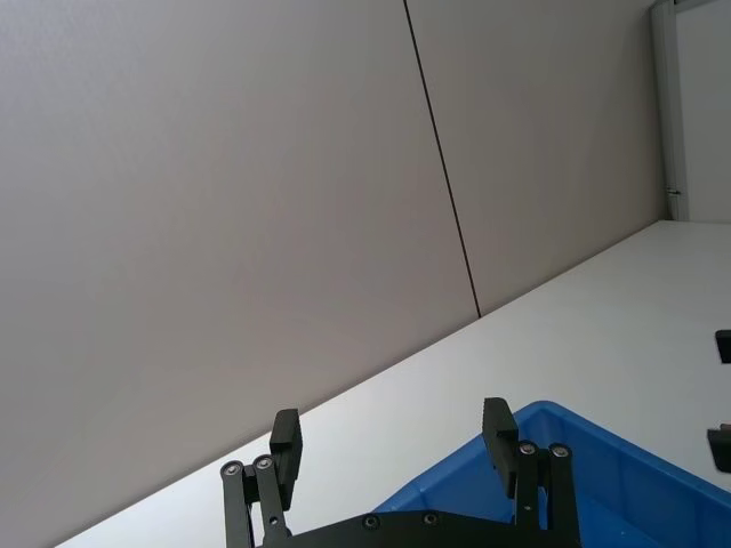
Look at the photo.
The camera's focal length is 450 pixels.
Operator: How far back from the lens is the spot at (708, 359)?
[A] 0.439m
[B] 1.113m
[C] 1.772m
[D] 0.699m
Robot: A
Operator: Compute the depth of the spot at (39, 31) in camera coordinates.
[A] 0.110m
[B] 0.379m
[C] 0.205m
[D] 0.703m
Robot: B
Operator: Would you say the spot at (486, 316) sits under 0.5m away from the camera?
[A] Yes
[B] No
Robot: B
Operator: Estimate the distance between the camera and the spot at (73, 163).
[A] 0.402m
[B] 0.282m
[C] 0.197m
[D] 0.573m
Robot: A
